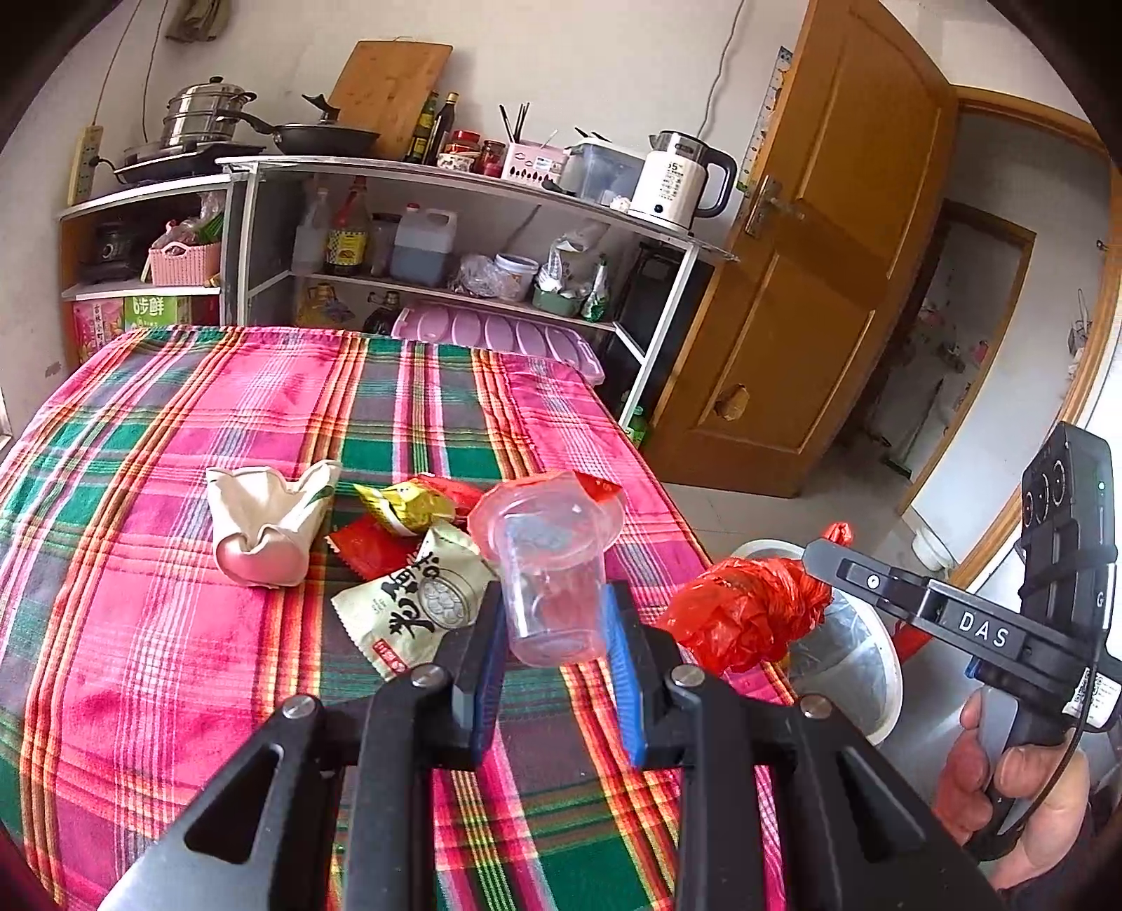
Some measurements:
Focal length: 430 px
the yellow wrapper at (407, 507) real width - 2.8 cm
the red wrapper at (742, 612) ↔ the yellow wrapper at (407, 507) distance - 16.0 cm
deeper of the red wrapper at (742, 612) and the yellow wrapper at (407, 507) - the yellow wrapper
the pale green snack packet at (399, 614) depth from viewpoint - 17.2 cm
